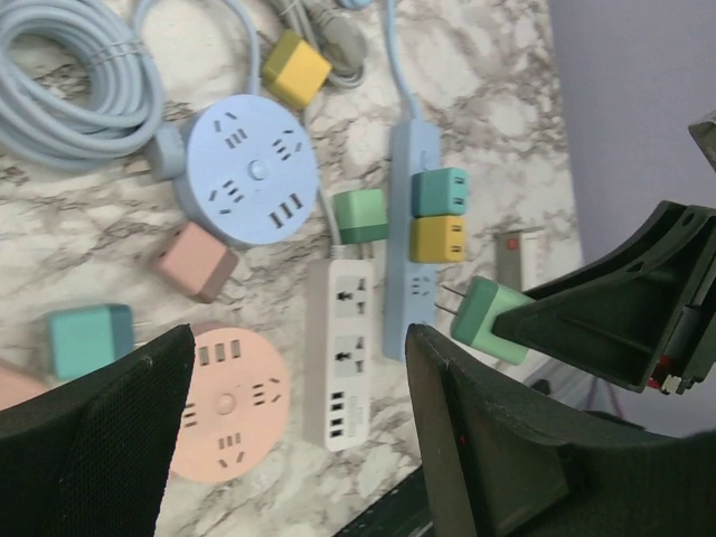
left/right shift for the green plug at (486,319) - 0.106m right.
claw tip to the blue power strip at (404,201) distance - 0.327m.
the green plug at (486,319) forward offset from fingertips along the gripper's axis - 0.085m.
